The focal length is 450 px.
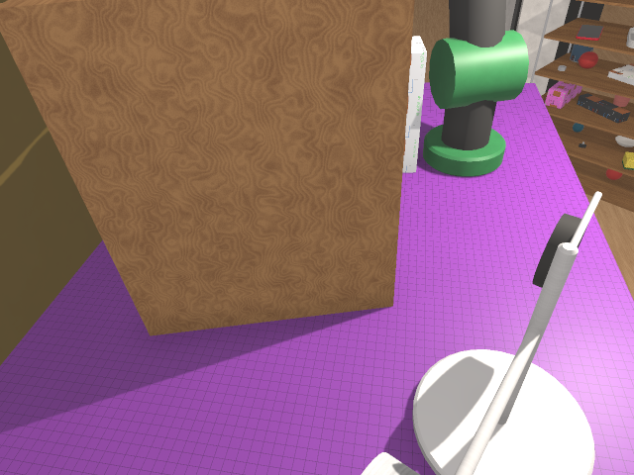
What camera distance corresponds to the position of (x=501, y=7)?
622 mm

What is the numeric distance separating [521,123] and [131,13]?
0.754m

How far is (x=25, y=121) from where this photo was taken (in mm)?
760

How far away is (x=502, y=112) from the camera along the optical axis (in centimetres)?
89.5

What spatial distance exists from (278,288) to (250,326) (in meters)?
0.067

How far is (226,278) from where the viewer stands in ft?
1.570

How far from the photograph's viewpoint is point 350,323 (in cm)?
52.1

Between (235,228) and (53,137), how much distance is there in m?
0.167

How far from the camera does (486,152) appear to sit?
2.353 ft

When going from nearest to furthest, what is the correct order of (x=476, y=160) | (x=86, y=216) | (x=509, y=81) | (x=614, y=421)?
(x=614, y=421) < (x=509, y=81) < (x=476, y=160) < (x=86, y=216)

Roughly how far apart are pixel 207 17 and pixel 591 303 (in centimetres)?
49.9

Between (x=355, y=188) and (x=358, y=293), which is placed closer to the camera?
(x=355, y=188)

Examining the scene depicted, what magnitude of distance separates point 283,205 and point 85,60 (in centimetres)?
19.4

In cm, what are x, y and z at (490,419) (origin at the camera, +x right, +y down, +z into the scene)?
(10.3, 10.8, 26.8)

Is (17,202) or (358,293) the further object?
(17,202)

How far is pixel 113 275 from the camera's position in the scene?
1.992 feet

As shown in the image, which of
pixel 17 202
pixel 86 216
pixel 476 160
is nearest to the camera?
pixel 476 160

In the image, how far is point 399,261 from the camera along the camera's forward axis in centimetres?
59.2

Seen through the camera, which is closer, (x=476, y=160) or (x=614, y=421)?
(x=614, y=421)

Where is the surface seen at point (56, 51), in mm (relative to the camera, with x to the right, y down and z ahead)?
(-184, -131, 319)

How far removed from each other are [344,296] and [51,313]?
36.6 centimetres

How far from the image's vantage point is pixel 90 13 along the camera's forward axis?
306mm

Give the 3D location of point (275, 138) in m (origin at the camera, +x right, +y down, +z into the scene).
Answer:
(-0.035, -0.084, 0.380)
